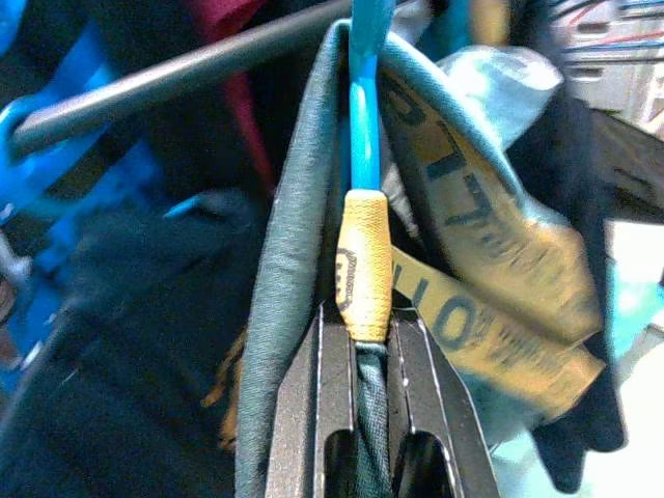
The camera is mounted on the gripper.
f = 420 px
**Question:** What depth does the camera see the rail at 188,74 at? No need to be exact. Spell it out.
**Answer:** two hundred thirty-two millimetres

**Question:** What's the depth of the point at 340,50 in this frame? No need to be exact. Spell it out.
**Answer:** one hundred seven millimetres

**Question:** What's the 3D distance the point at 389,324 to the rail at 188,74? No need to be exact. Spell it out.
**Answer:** two hundred six millimetres

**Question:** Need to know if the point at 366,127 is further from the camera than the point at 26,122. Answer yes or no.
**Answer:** no

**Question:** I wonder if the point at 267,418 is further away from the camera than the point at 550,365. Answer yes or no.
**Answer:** no

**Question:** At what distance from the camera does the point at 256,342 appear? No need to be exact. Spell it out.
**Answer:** ninety-one millimetres

